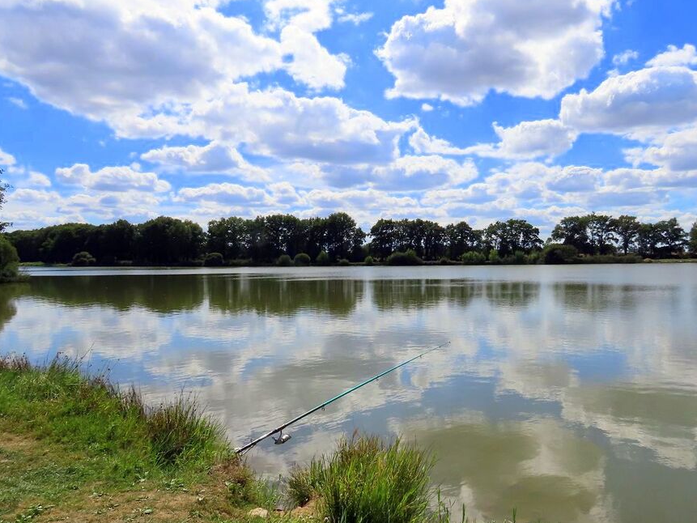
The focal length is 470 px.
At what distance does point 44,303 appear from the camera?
118 feet

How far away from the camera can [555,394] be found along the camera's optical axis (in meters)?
11.3

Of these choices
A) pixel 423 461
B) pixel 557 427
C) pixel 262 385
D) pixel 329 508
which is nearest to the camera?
pixel 329 508

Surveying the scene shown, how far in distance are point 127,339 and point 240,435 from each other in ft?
41.9

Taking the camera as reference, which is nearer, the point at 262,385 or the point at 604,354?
the point at 262,385

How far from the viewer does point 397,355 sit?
639 inches

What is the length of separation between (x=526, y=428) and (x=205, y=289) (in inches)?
1654

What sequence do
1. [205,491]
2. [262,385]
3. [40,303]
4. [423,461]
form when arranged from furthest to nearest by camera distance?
1. [40,303]
2. [262,385]
3. [423,461]
4. [205,491]

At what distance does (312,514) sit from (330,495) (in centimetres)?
43

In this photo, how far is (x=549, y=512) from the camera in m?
6.27

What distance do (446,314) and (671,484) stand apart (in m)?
19.5

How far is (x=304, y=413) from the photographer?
1044 centimetres

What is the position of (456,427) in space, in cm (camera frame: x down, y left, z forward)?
(345, -225, 952)

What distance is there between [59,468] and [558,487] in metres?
7.13

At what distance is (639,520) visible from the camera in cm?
594

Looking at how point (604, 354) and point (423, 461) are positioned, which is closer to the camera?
point (423, 461)

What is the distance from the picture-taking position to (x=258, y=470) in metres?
7.77

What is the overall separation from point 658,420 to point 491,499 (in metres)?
5.33

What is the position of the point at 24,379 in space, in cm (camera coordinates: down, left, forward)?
(251, 681, 1042)

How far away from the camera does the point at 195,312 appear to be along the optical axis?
29.3 metres

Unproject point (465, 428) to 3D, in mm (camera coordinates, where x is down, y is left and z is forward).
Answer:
(3443, -2423, 9402)

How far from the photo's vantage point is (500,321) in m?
23.0

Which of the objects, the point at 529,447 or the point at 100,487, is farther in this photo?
the point at 529,447
